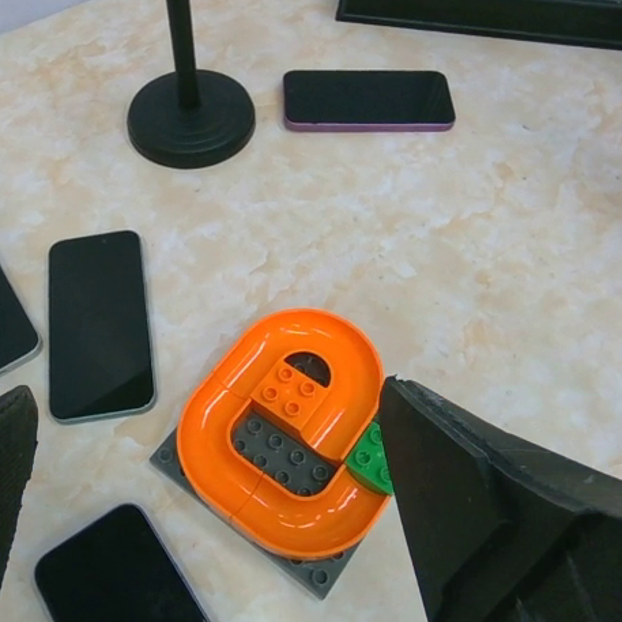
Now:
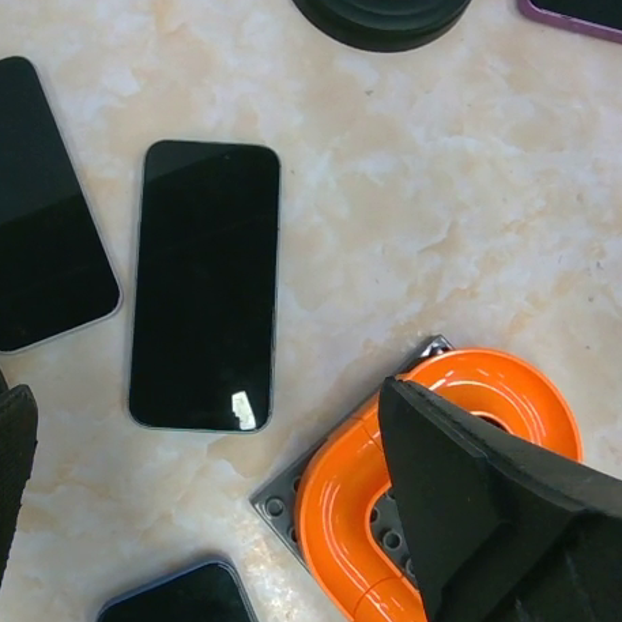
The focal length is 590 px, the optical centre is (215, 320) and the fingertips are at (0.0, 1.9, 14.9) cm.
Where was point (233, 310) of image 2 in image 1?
[119, 334]
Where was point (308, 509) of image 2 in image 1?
[187, 447]
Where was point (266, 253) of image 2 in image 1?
[136, 294]
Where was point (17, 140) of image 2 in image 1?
out of view
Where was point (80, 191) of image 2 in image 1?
[9, 284]
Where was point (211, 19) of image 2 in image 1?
[88, 173]
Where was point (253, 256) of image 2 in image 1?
[129, 297]
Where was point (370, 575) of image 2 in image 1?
[243, 481]
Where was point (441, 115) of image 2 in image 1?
[248, 192]
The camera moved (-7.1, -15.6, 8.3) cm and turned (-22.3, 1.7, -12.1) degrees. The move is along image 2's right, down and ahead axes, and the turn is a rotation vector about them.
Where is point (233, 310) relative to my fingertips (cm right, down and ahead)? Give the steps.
Match in image 1: (119, 334)
Lens distortion: small
Without the rotation = (119, 334) rotated by (22.3, -1.7, 12.1) degrees = (118, 70)
Shift in y = 70 - 310 = -240 px
Pixels from centre = 70 - 320 = -250 px
Depth = (focal length * move down - pixels from centre * move ahead) / shift = (590 * (-15.6) - (-250) * 8.3) / (-240) = (-9204 - (-2075)) / (-240) = -7129 / (-240) = 29.7 cm
Right of the camera = (x - centre x) * depth / focal length = (233 - 215) * 29.7 / 590 = 0.9 cm
Down from the camera = (y - centre y) * depth / focal length = (310 - 320) * 29.7 / 590 = -0.5 cm
Offset = (right, down, depth) - fingertips = (0.9, -0.5, 29.7) - (0.0, 1.9, 14.9) = (0.9, -2.4, 14.8) cm
Between the fingers? no
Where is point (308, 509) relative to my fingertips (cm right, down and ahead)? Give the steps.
Match in image 1: (187, 447)
Lens distortion: small
Without the rotation = (187, 447) rotated by (22.3, -1.7, 12.1) degrees = (168, 205)
Shift in y = 205 - 509 = -304 px
Pixels from centre = 205 - 320 = -115 px
Depth = (focal length * move down - pixels from centre * move ahead) / shift = (590 * (-15.6) - (-115) * 8.3) / (-304) = (-9204 - (-954.5)) / (-304) = -8249.5 / (-304) = 27.1 cm
Right of the camera = (x - centre x) * depth / focal length = (308 - 215) * 27.1 / 590 = 4.3 cm
Down from the camera = (y - centre y) * depth / focal length = (509 - 320) * 27.1 / 590 = 8.7 cm
Offset = (right, down, depth) - fingertips = (4.3, 8.7, 27.1) - (0.0, 1.9, 14.9) = (4.3, 6.8, 12.2) cm
Between the fingers? no
